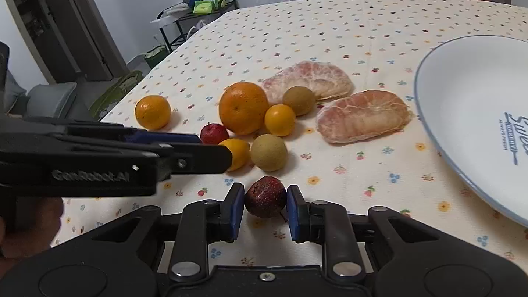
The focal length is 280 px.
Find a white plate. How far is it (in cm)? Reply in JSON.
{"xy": [482, 91], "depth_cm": 18.1}
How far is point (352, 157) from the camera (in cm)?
18.6
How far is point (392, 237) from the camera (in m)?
0.069
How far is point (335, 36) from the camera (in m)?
0.331
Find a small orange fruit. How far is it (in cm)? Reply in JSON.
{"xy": [280, 116], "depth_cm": 21.0}
